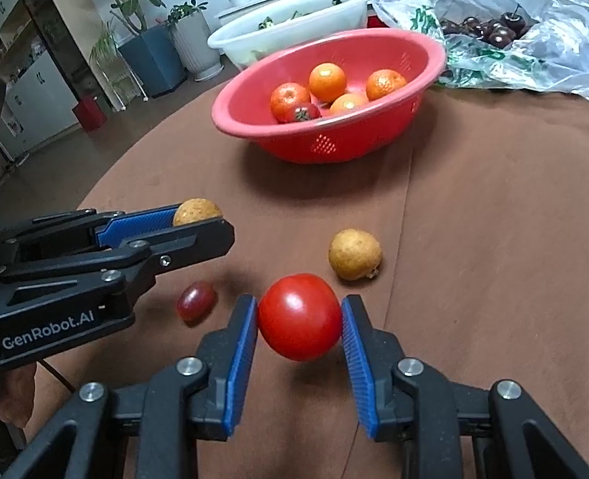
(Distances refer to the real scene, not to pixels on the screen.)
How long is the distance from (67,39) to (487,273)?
11.210ft

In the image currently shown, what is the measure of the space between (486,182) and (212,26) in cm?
240.0

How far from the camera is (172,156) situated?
14.12 inches

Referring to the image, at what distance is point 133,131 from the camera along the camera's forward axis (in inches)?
79.64

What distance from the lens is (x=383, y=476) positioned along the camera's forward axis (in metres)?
0.107

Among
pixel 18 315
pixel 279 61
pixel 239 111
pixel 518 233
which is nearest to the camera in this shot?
pixel 18 315

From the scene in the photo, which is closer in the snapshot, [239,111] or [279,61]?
[239,111]

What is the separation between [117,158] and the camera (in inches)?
71.64

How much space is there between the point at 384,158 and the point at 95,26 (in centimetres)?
316.0

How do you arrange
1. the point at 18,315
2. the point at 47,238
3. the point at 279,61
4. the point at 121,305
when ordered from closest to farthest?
the point at 18,315
the point at 121,305
the point at 47,238
the point at 279,61

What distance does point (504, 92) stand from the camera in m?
0.236

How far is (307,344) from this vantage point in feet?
0.360

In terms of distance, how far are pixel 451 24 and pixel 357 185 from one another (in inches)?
9.56

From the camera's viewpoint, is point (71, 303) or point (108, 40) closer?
point (71, 303)

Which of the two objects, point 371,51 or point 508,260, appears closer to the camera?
point 508,260

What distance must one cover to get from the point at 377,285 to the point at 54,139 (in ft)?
14.267

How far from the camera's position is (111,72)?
2.302 metres

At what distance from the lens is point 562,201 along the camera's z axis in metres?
0.153

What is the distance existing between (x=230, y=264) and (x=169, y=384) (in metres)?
0.146

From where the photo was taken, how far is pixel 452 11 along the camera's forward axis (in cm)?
27.6

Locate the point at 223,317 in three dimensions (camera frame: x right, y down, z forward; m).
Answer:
(-0.041, 0.046, 0.189)

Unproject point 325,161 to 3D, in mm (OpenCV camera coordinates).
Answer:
(22, -55, 233)

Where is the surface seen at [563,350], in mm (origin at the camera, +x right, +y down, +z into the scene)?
(120, 53, 108)
